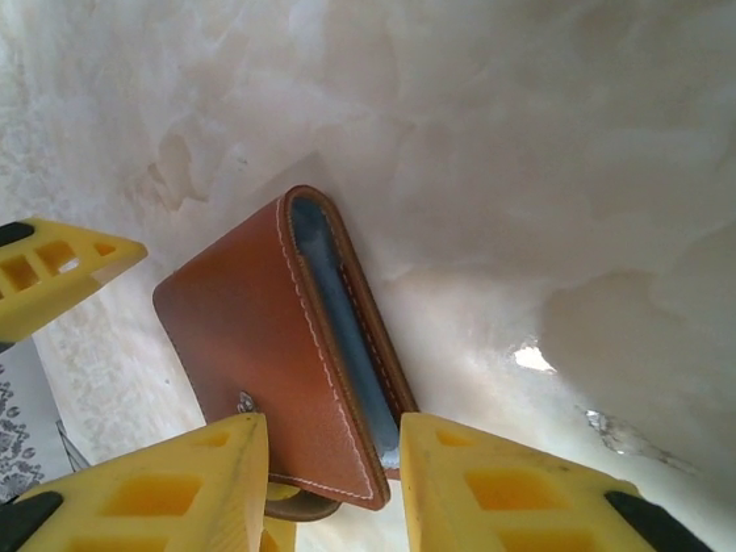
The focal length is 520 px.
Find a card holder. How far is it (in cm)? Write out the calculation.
Position in the image: (259, 329)
Edges: (232, 230), (361, 506)
Size in the image = √((361 - 232)² + (506 - 230)²) = 305 px
True size ≈ 7.4 cm
Depth = focal length · true size / size in the image = 520 · 7.4 / 305 = 12.6 cm
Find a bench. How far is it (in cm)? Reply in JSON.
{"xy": [542, 184], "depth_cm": 8.6}
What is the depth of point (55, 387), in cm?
59.9
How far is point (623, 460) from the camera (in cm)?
8.9
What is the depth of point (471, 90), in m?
0.09
